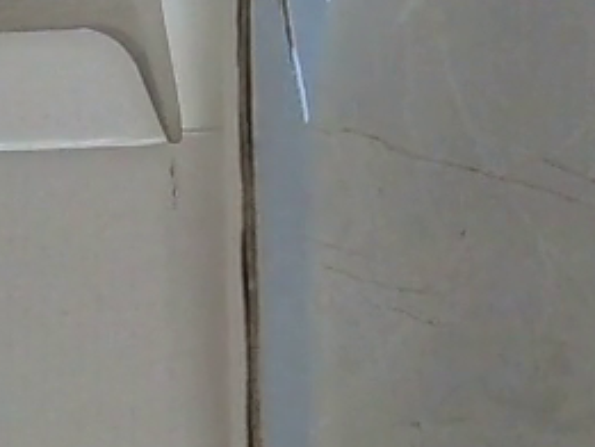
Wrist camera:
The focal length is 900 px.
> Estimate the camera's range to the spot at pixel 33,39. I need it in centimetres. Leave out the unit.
22.1
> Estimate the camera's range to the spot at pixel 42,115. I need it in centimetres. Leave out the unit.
21.8
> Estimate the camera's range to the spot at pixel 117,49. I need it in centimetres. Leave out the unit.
22.0
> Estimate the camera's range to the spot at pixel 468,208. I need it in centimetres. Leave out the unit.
21.2
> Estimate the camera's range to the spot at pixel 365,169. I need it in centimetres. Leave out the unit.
21.4
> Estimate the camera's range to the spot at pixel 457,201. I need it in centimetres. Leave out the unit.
21.2
